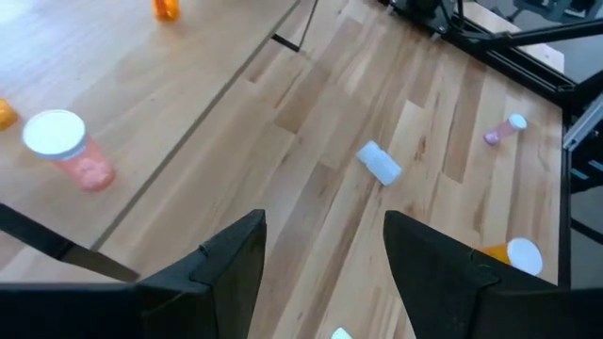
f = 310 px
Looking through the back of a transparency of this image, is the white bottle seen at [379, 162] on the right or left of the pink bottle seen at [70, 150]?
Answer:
Left.
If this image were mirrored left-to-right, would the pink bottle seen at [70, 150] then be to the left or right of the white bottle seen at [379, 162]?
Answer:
Right.
